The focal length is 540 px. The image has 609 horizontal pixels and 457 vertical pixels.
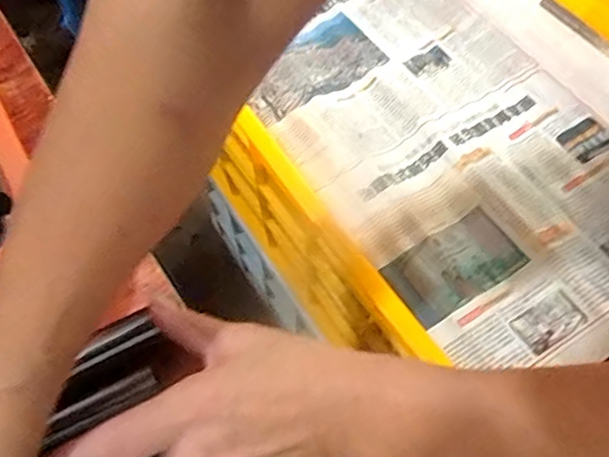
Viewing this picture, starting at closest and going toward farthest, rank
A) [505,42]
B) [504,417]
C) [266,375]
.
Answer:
[504,417] < [266,375] < [505,42]

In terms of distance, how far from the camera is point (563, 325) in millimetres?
482

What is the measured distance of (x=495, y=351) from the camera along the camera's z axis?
470mm

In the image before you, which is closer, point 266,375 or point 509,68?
point 266,375

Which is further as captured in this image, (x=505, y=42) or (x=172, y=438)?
(x=505, y=42)

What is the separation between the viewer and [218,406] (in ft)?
0.815

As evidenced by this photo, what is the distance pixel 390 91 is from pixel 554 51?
18.3 centimetres

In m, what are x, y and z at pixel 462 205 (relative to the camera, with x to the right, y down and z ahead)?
(0.148, -0.022, 0.528)

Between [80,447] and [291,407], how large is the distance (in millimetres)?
96

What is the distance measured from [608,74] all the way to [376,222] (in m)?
0.298

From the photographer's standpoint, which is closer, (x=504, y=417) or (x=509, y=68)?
(x=504, y=417)

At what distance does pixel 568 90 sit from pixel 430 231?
22.5 centimetres

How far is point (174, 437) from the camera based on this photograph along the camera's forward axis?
0.799 ft

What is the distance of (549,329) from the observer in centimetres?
48.3

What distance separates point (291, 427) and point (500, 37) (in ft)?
1.747

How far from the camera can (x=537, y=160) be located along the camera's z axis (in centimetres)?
55.5

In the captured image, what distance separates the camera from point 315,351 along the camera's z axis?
0.887ft

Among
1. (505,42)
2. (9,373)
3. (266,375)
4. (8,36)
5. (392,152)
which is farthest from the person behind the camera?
(505,42)

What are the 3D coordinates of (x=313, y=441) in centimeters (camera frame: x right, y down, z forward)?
(0.4, 10.0, 25.7)

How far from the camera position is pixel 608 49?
60.4 centimetres

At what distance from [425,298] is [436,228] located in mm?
70

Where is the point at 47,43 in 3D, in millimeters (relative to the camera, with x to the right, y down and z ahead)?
(-654, -470, 1329)

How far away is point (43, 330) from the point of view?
204mm
